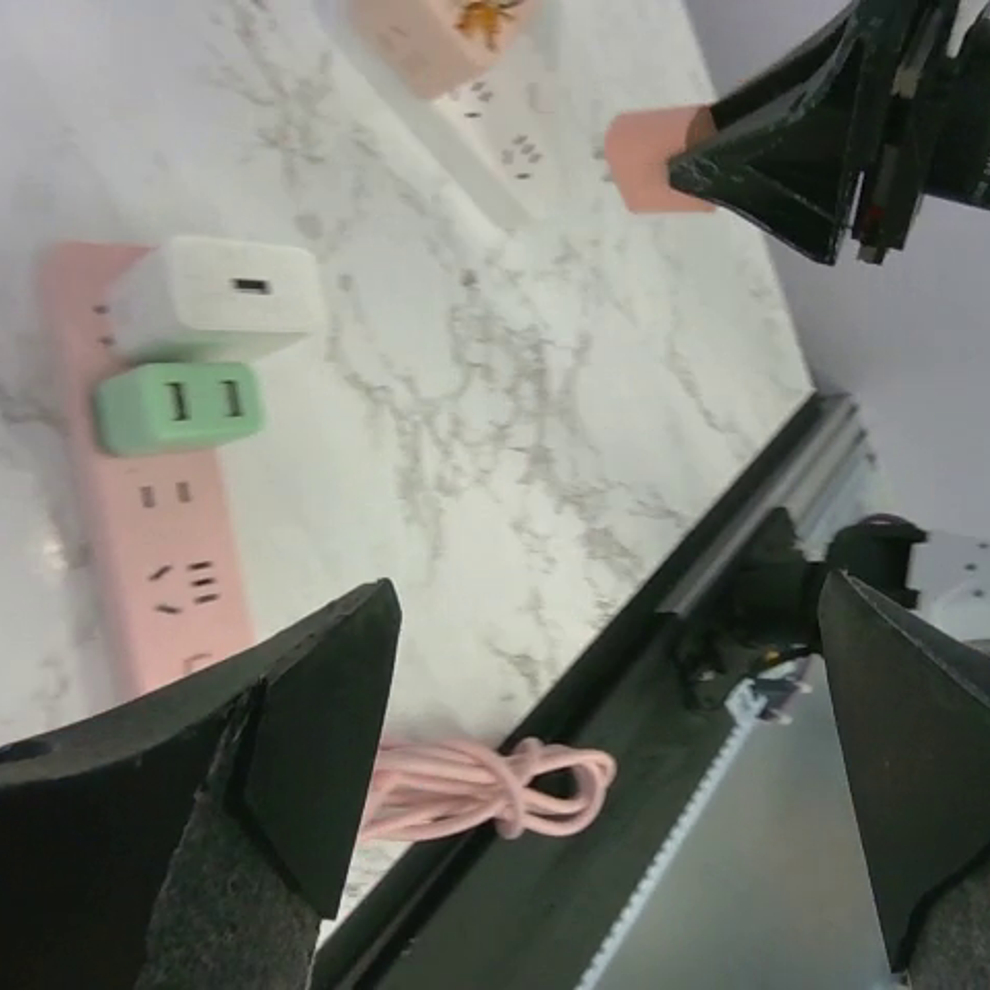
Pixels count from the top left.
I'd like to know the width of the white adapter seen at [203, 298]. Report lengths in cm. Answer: 4.1 cm
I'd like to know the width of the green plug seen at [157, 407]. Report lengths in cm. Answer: 2.8 cm
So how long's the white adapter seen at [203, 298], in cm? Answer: 7.3 cm
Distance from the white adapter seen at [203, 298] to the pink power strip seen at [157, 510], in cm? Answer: 8.5 cm
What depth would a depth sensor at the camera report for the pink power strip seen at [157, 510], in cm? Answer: 29.5 cm
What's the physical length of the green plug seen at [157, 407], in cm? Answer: 5.4 cm
